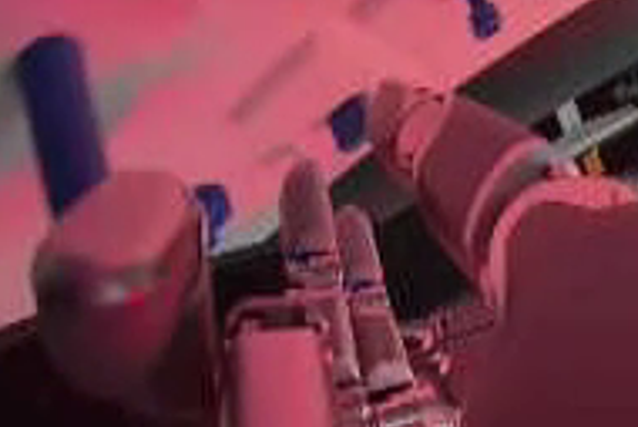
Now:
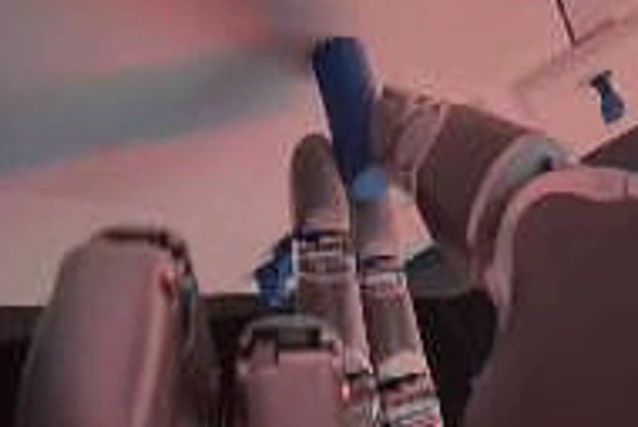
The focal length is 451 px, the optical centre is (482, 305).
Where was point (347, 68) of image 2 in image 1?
[58, 74]
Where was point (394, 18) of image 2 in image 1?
out of view
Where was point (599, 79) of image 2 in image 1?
out of view
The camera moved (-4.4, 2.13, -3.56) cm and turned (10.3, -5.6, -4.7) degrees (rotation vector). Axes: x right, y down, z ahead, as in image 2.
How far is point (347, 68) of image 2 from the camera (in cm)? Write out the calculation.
Same point in image 1: (58, 74)
Lens distortion: too large to triangulate
Depth by eye ≈ 11.9 cm
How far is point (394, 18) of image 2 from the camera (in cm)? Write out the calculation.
Same point in image 1: out of view, so can't triangulate
Depth by eye ≈ 13.7 cm
